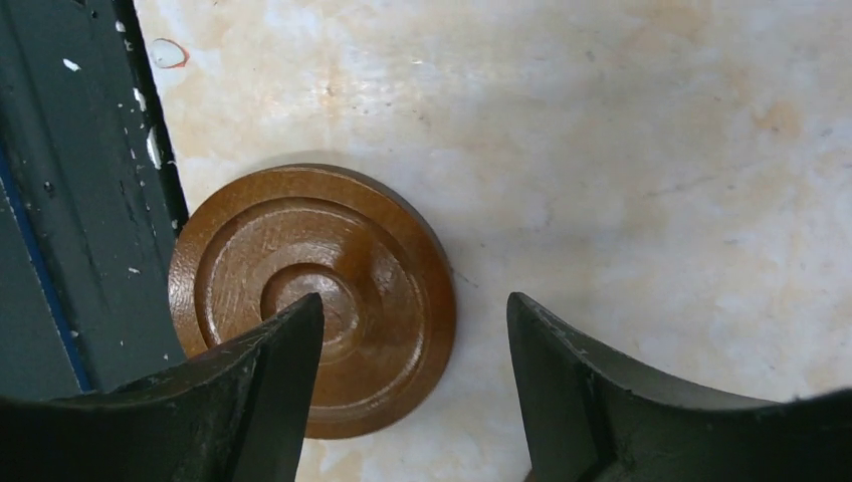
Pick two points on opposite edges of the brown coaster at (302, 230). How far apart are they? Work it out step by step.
True size ≈ 10.7 cm
Opposite edges: (197, 210), (440, 375)
Apparent size = sqrt((440 - 197)^2 + (375 - 210)^2) = 294 px
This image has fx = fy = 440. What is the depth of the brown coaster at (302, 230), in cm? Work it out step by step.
Depth = focal length * true size / apparent size = 440 * 10.7 / 294 = 16.0 cm
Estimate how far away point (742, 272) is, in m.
0.15
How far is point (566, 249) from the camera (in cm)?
15.5
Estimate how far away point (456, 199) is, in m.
0.15
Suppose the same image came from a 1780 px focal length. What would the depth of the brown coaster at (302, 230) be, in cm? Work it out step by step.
Depth = focal length * true size / apparent size = 1780 * 10.7 / 294 = 64.8 cm
